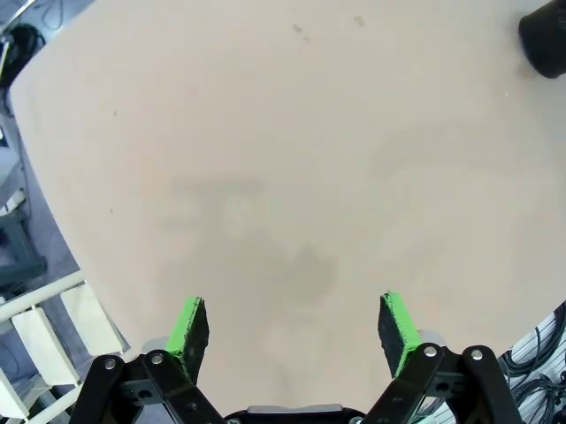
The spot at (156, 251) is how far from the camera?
About 29.2 centimeters.
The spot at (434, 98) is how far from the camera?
About 26.3 centimeters.
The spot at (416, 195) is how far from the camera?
About 27.8 centimeters.
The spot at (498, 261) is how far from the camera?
About 28.4 centimeters.
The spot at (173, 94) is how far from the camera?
About 26.9 centimeters.
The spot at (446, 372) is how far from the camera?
About 8.5 centimeters.
